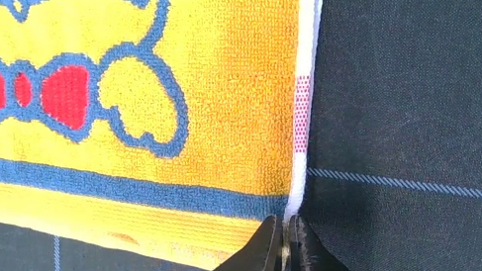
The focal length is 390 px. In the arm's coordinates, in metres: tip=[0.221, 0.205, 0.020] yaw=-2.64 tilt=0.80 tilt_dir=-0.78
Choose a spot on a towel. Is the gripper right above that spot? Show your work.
Towel: at (144, 71)
Going straight down, the gripper lands at: (285, 229)
Error right in the image ≈ -0.059 m
Error up in the image ≈ 0.061 m
Image right, in the arm's axes = (cos(yaw), sin(yaw)) = (cos(-2.64), sin(-2.64)) = (-0.877, -0.481)
Image up, in the arm's axes = (-sin(yaw), cos(yaw)) = (0.481, -0.877)
Move = error right × image right + error up × image up = -0.059 × (-0.877, -0.481) + 0.061 × (0.481, -0.877) = (0.081, -0.025) m
Target = tip + move = (0.221, 0.205) + (0.081, -0.025) = (0.302, 0.180) m
Length of the move = √(0.081² + (-0.025)²) = 0.085 m
Lined up (within 0.02 m)? 0.085 ≥ 0.02, so no
